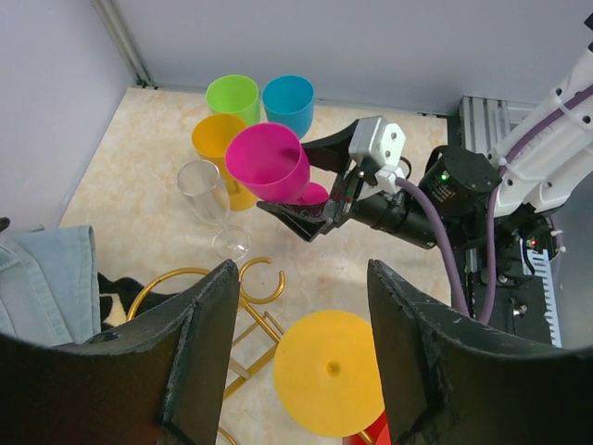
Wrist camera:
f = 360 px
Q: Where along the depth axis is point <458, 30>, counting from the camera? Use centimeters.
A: Maybe 63.5 cm.
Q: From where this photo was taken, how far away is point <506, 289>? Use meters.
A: Approximately 0.578 m.
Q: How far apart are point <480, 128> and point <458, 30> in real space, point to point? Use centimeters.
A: I'd say 19.8 cm.
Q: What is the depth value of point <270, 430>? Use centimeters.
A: About 50.4 cm from the camera.
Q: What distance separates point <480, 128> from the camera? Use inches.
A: Close to 28.8 in.
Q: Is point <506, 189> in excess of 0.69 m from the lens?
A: nope
